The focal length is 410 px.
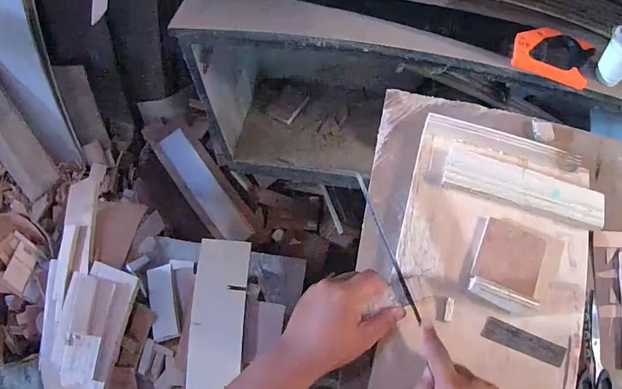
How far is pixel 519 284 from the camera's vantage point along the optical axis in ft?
1.401

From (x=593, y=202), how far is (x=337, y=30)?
434 millimetres

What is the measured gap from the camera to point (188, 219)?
57.75 inches

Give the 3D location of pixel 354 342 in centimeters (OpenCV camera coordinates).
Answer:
(3.9, 14.4, 38.3)

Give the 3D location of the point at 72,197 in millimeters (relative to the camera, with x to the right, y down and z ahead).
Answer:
(-618, 2, 930)

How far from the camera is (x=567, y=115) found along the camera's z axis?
928 millimetres

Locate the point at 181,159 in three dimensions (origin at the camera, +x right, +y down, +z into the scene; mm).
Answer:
(-484, -127, 1472)

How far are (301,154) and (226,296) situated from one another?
44.4 centimetres

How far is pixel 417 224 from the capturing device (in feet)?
1.543

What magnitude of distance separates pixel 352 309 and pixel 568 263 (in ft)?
0.925

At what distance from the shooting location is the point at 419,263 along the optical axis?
0.450m

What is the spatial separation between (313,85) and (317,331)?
2.551 feet

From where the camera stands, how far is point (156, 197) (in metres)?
1.471

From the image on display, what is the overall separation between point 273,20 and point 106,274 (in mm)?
620

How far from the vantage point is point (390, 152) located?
21.10 inches

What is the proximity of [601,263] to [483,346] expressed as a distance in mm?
215

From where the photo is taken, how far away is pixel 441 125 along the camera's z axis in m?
0.515

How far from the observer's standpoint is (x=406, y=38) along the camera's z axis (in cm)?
57.3
